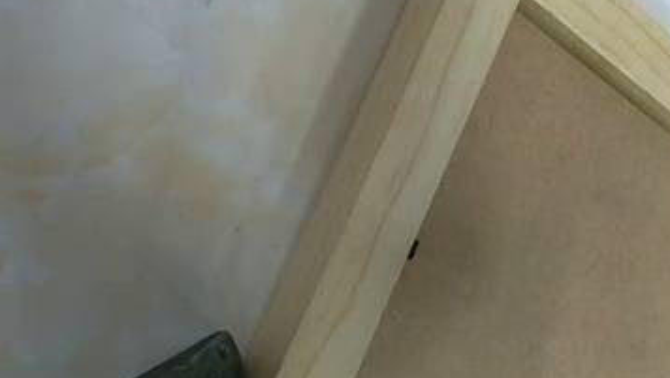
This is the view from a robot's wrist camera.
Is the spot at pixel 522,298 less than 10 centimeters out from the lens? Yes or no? No.
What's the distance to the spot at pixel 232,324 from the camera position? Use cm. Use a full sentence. The depth of the spot at pixel 232,324 is 15.7 centimeters.
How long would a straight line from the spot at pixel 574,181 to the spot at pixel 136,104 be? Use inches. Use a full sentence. From the spot at pixel 574,181 to the spot at pixel 136,104 it is 3.8 inches.
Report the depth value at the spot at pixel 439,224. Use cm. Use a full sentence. The camera is separated from the spot at pixel 439,224 by 16.8 centimeters.
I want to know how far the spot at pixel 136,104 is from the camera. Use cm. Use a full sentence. The spot at pixel 136,104 sits 14.7 centimeters from the camera.
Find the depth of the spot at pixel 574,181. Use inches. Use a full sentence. In camera coordinates, the spot at pixel 574,181 has a depth of 7.2 inches.
